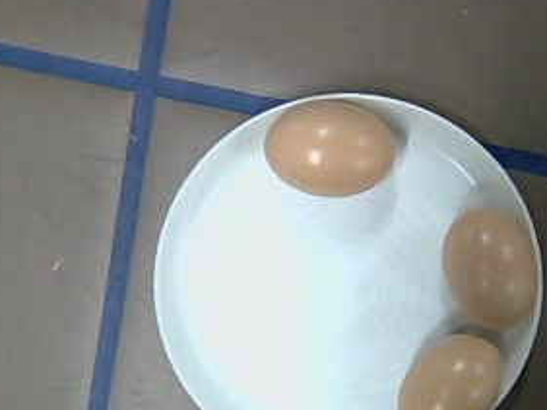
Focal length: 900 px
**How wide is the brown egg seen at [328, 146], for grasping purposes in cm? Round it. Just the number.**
6

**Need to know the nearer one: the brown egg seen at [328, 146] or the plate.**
brown egg

